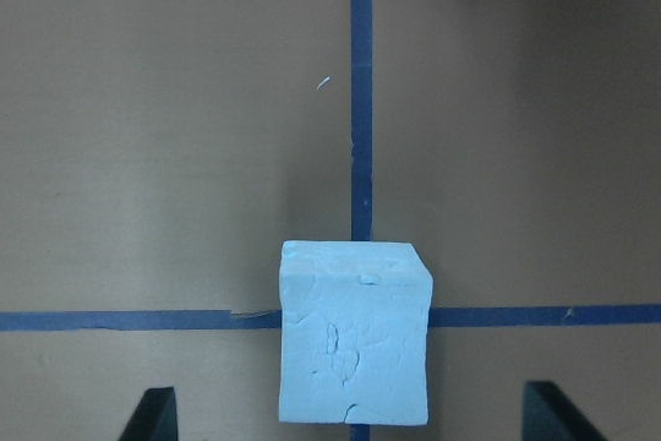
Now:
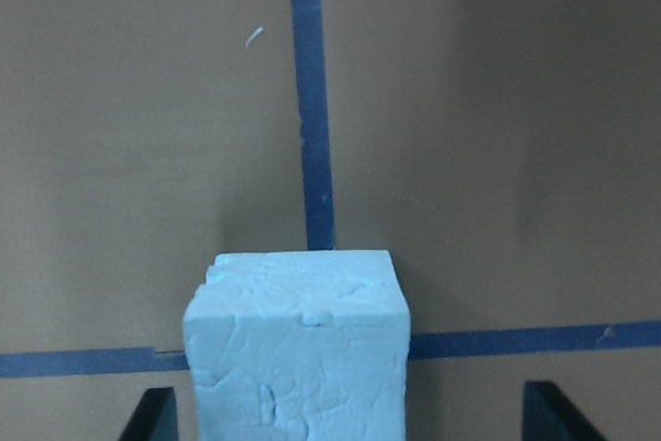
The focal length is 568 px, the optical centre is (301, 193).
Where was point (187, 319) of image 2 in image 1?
[283, 275]
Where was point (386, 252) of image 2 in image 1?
[410, 245]
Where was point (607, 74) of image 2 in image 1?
[574, 122]
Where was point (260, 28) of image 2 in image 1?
[327, 77]
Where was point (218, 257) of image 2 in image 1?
[286, 243]
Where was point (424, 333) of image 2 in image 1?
[434, 308]
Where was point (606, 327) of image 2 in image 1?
[569, 308]
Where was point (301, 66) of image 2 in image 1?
[355, 106]
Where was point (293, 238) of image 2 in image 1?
[340, 231]
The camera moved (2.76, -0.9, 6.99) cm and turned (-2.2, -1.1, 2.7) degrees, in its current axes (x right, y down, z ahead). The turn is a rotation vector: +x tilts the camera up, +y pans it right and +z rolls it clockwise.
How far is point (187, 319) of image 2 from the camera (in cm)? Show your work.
In image 1: (283, 275)
Lens distortion: small
With the camera's turn undone = (283, 275) rotated by (2.2, 1.1, -2.7) degrees = (297, 253)
Parallax in x = 297 - 187 = 110 px
Pixels from centre = 297 - 301 = -4 px
Depth = (focal length * move right - pixels from centre * move ahead) / parallax = (568 * 2.76 - (-4) * 6.99) / 110 = (1567.68 - (-27.96)) / 110 = 1595.64 / 110 = 14.5 cm
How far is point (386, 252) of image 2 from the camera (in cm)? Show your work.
In image 1: (410, 245)
Lens distortion: small
With the camera's turn undone = (410, 245) rotated by (2.2, 1.1, -2.7) degrees = (423, 218)
Parallax in x = 423 - 386 = 37 px
Pixels from centre = 423 - 301 = 122 px
Depth = (focal length * move right - pixels from centre * move ahead) / parallax = (568 * 2.76 - 122 * 6.99) / 37 = (1567.68 - 852.78) / 37 = 714.9 / 37 = 19.3 cm
